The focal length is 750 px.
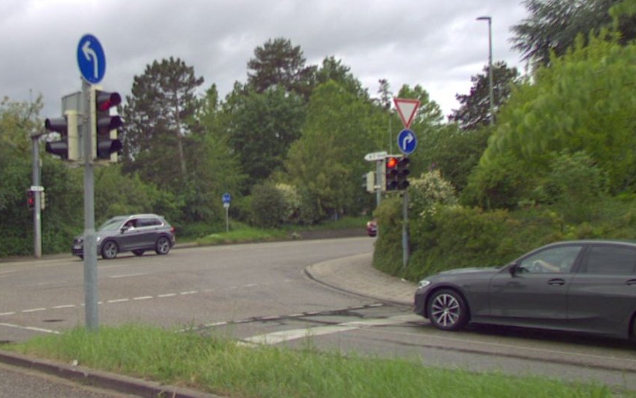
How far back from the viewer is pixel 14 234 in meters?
36.5

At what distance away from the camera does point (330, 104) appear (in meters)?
58.1

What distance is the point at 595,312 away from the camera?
10827mm

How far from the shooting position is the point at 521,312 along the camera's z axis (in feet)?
37.5

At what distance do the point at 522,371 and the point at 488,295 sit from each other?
9.65 feet

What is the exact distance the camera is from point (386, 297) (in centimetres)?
1742

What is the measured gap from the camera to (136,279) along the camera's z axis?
2149cm

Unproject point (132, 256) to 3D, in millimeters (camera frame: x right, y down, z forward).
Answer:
(-7258, 2193, 28913)

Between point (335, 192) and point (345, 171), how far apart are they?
2563 millimetres

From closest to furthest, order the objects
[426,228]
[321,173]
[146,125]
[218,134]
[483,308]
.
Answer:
[483,308]
[426,228]
[321,173]
[146,125]
[218,134]

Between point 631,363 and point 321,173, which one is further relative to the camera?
point 321,173

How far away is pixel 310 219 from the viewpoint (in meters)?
53.0

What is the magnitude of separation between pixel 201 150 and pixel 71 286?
4340cm

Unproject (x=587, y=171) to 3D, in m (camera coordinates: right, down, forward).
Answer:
(5.83, -0.57, 18.31)

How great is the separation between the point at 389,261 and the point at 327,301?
401 centimetres

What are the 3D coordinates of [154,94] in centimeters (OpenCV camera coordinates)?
(-1239, -777, 5640)

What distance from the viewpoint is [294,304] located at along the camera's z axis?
16002mm

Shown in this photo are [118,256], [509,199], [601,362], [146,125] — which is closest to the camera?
[601,362]

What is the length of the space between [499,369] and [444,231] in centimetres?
956

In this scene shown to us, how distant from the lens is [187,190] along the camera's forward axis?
5580 centimetres

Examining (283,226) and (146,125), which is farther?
(146,125)

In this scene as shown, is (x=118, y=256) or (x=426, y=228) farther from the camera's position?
(x=118, y=256)

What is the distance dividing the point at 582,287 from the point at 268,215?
40.0 m
